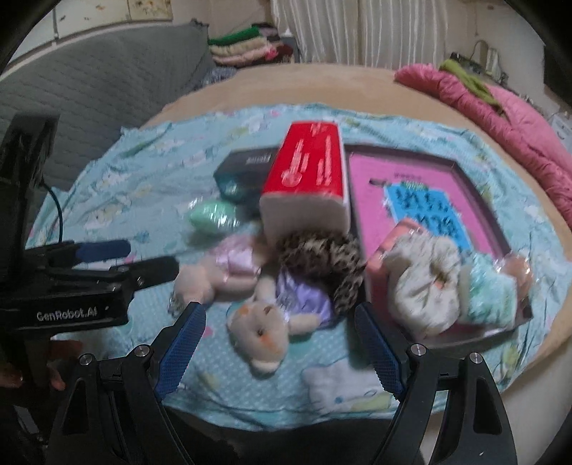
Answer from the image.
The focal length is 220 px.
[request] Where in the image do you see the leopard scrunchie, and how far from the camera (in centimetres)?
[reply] (322, 260), 18 cm
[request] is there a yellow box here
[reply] no
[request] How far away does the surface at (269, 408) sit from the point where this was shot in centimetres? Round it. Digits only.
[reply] 15
